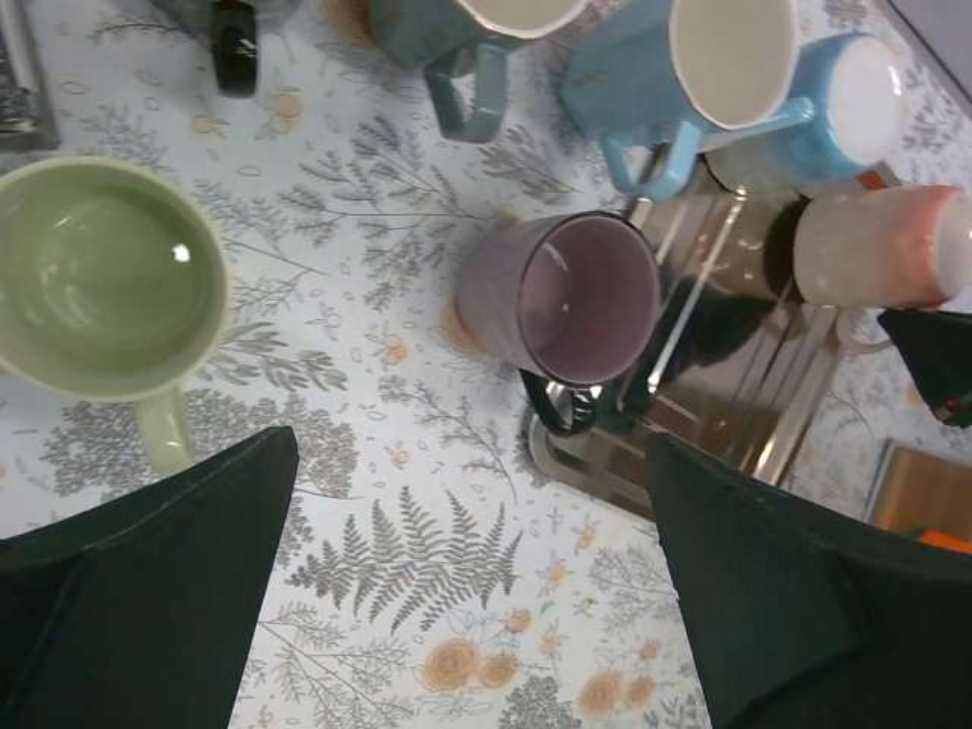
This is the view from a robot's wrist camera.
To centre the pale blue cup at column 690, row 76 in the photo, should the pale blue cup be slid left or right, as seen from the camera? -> left
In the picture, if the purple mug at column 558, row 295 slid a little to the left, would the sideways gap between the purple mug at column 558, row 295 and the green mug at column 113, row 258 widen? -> no
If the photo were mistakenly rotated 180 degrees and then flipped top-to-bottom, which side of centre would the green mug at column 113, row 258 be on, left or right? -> right
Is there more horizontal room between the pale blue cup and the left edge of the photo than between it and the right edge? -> yes
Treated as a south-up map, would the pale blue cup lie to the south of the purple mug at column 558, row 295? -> yes
